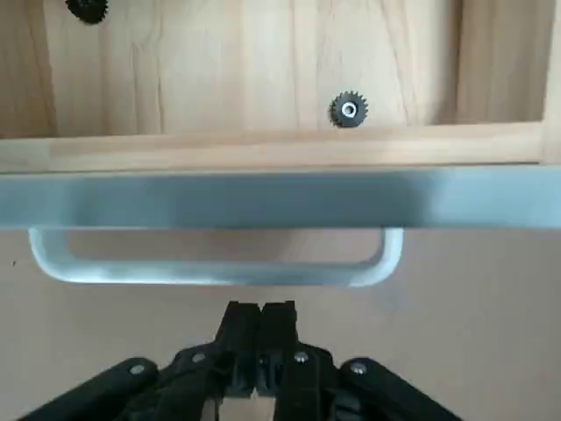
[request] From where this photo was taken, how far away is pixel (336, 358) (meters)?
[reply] 0.42
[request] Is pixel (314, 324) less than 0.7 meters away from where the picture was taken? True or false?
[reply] True
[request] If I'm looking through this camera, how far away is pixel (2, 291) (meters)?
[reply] 0.47
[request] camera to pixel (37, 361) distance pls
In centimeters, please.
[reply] 47
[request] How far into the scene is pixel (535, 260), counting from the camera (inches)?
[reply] 15
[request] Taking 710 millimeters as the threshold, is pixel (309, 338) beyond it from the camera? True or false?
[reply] False
